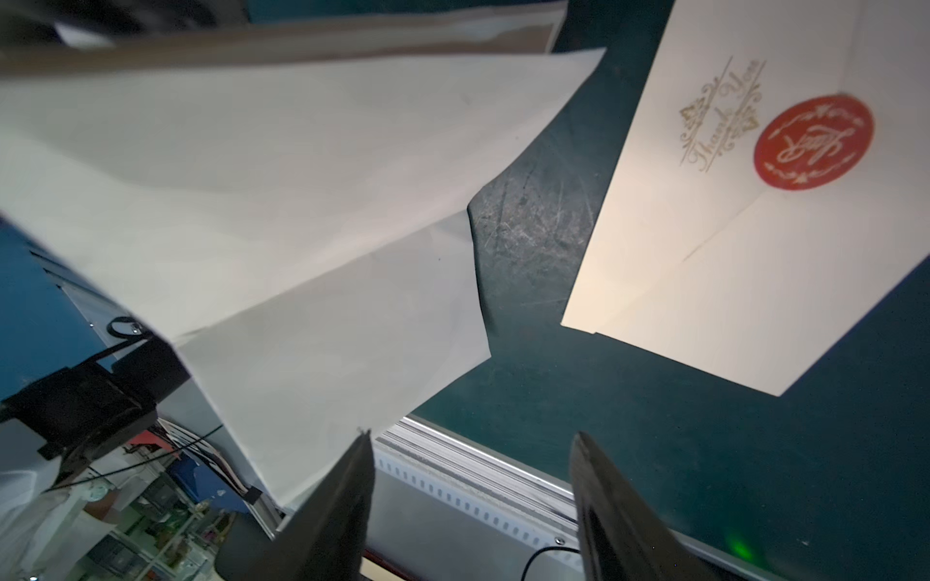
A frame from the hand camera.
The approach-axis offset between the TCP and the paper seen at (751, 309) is 6.6 cm.
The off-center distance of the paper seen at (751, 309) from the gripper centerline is 13.0 cm right.
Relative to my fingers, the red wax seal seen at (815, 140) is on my right.
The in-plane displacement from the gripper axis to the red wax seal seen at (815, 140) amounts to 12.2 cm right and 7.5 cm up.
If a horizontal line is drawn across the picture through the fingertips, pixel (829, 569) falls below it.
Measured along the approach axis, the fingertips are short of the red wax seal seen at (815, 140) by 6.0 cm.
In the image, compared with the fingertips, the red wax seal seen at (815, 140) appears higher.
